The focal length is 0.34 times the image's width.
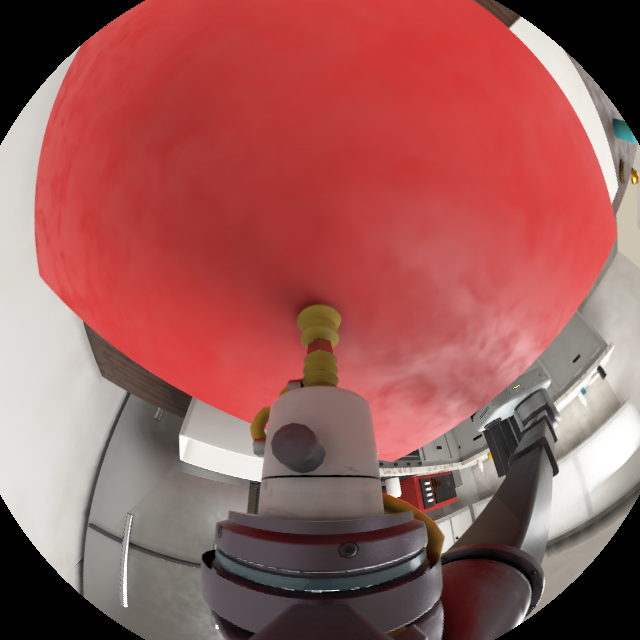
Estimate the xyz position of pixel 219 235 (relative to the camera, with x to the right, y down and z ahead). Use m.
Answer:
(-0.052, -0.043, 0.099)

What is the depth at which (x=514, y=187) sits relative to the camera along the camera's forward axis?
0.071 metres

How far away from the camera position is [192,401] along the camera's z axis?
47.2 centimetres

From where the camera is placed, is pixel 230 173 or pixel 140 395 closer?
pixel 230 173

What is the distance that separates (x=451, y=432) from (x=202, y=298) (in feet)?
11.382

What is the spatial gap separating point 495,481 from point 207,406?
3909 millimetres

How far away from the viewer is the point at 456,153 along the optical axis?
0.227ft

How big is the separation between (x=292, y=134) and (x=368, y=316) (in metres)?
0.102

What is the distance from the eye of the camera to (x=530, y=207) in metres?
0.075

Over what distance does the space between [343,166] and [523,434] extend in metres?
0.756

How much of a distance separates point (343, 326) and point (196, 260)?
9.3 cm

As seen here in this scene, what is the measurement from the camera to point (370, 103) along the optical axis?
6.1 centimetres

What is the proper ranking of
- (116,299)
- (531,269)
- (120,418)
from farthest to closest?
(120,418) > (116,299) > (531,269)

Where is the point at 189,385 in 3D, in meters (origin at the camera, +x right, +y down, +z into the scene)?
(-0.118, 0.059, 0.169)

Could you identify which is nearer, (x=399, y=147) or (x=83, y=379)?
(x=399, y=147)

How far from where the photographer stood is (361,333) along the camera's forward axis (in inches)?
5.05

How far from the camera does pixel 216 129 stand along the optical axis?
68mm

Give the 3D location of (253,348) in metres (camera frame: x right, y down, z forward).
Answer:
(-0.044, 0.019, 0.139)

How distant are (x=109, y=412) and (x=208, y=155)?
1.301m

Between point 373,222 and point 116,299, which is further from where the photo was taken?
point 116,299

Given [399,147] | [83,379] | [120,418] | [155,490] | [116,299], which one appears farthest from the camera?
[120,418]

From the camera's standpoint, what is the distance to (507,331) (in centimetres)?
12.3

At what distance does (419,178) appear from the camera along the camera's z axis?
80 millimetres
